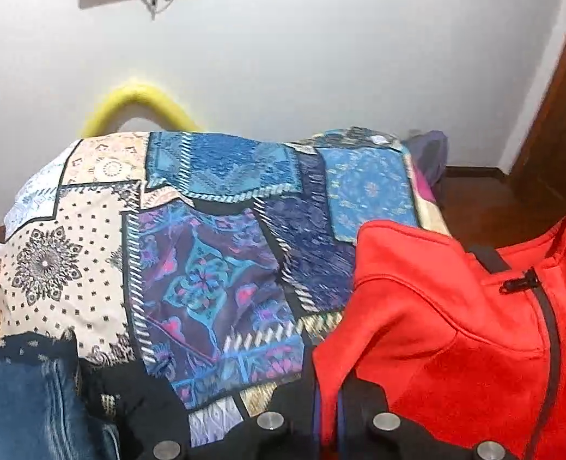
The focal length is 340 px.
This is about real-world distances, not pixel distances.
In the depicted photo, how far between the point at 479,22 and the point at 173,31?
50.72 inches

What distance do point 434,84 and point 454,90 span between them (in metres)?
0.139

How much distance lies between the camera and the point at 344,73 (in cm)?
121.7

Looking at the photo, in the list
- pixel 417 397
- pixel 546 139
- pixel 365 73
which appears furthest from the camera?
pixel 546 139

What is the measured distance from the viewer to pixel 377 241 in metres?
0.158

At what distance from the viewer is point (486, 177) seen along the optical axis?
183.9 cm

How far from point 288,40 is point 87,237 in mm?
1008

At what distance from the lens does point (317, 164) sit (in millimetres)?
544

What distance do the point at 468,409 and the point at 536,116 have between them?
2099mm

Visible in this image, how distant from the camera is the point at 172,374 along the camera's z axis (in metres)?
0.303

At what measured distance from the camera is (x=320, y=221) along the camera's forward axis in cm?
50.3

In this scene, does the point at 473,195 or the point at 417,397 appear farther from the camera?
the point at 473,195

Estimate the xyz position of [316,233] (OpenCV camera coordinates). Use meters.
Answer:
(0.049, 0.005, 0.491)

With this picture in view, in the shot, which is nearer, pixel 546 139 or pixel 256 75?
pixel 256 75

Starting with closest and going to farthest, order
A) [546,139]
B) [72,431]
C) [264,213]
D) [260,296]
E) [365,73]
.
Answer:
[72,431], [260,296], [264,213], [365,73], [546,139]

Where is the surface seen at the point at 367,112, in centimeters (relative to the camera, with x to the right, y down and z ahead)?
(35.4, -52.3, 137.0)

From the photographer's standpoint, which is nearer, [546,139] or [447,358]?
[447,358]

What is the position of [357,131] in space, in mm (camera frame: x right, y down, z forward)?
(148, -208, 665)

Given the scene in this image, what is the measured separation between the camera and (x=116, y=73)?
3.111ft

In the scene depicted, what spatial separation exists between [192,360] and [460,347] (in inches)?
9.96

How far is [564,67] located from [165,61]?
196.6 centimetres

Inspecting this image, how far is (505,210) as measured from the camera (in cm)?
158.8

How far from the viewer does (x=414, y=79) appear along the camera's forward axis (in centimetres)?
130.2
